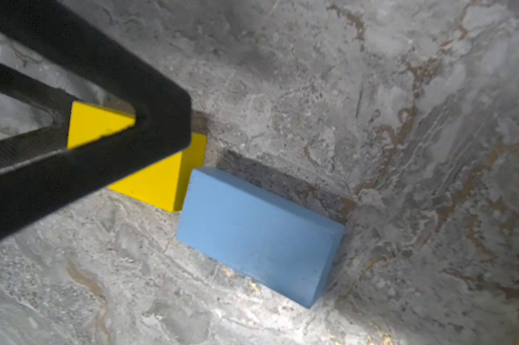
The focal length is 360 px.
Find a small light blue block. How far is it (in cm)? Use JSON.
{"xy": [269, 238], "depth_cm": 12.7}
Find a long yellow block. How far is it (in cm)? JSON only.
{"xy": [159, 185], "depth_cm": 13.8}
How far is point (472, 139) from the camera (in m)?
0.117
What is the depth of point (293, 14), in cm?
13.4
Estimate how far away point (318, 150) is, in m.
0.135
